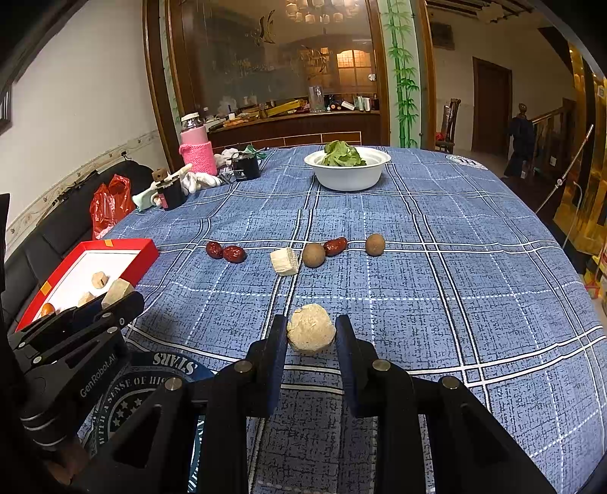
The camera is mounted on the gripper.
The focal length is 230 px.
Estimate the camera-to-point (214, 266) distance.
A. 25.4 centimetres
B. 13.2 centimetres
A
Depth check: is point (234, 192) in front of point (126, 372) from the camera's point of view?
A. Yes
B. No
B
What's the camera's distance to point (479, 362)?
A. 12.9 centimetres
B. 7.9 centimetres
A
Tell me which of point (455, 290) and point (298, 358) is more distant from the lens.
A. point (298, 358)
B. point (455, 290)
B
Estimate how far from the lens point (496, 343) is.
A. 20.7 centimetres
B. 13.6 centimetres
B
